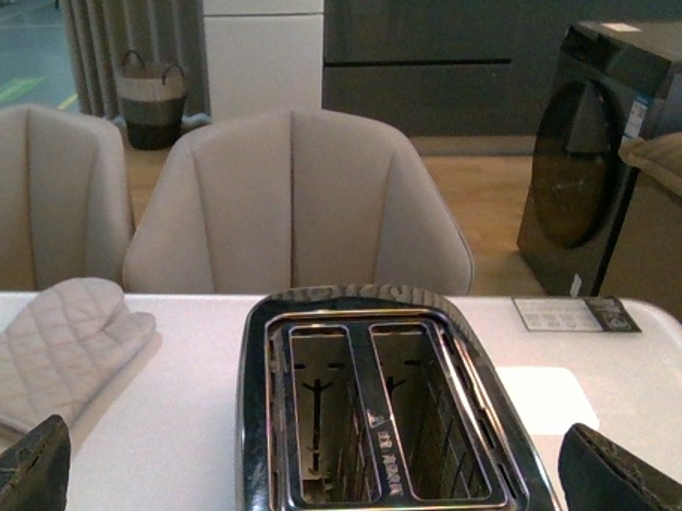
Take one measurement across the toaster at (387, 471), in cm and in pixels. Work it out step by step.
True span ≈ 15.0 cm
Edges: (237, 471), (545, 471)
Span in the image = 545 - 237 = 308 px
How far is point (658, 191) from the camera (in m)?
1.47
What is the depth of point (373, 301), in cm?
41.0
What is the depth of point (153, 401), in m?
0.61
